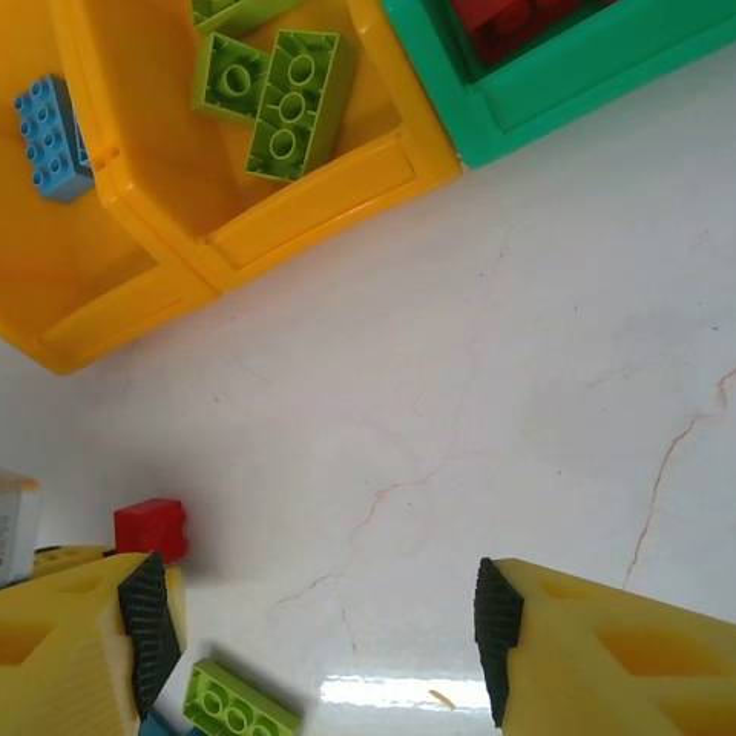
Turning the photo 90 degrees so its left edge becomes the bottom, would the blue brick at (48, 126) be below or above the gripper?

below

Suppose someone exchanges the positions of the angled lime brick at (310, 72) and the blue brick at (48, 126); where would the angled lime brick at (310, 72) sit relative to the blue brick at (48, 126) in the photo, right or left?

left

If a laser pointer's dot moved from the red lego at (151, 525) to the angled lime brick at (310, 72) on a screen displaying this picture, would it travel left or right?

right

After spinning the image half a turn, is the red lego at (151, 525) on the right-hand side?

yes

